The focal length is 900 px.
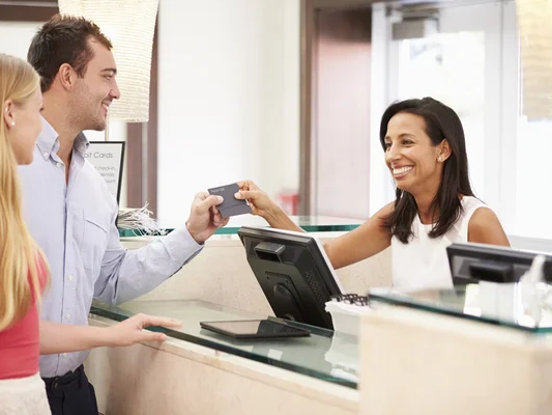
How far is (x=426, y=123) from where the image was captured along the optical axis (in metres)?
2.98

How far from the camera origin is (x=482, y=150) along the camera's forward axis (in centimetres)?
498

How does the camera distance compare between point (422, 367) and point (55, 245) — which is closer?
point (422, 367)

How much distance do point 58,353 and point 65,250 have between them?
275mm

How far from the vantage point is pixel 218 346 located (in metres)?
1.94

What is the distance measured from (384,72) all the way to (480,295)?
4181mm

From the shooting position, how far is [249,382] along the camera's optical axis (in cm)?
178

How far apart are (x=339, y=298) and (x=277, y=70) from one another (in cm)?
368

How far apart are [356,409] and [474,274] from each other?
36cm

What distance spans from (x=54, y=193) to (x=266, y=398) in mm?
916

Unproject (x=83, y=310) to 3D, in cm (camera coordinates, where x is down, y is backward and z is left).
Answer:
(27, -235, 50)

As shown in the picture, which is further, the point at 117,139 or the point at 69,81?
the point at 117,139

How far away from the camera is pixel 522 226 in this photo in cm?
478

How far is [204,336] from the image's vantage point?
2024 millimetres

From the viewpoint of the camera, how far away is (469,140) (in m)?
5.05

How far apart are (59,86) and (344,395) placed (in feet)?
4.44

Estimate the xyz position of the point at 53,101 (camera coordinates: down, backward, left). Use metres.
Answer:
(-0.29, -2.47, 0.61)

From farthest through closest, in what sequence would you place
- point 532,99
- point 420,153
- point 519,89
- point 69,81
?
point 519,89
point 420,153
point 69,81
point 532,99

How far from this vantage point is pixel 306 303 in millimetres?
2401

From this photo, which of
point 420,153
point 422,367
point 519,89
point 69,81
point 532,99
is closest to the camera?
point 422,367

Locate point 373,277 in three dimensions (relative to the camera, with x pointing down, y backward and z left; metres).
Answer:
(0.26, -3.36, -0.36)

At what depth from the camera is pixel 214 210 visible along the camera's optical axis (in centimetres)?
262
